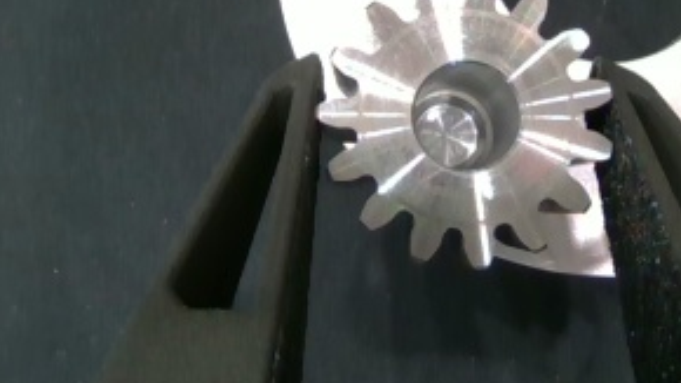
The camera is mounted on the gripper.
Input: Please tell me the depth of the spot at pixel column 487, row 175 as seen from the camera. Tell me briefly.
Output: 4.2 in or so.
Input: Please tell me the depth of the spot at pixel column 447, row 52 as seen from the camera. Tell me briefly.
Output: 4.1 in or so.
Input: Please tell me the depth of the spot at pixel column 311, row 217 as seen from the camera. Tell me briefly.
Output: 4.1 in or so.
